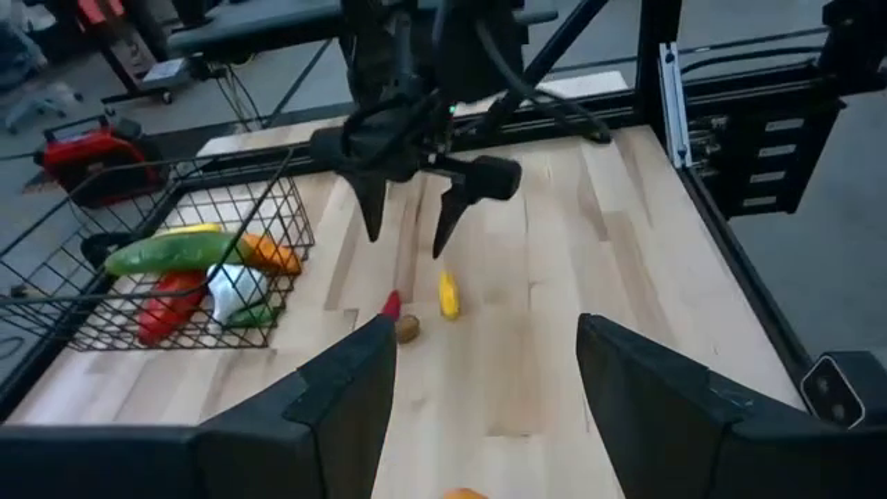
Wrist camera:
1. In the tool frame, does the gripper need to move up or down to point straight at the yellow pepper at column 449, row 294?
Down
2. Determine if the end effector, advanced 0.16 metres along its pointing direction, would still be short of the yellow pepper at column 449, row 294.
Yes
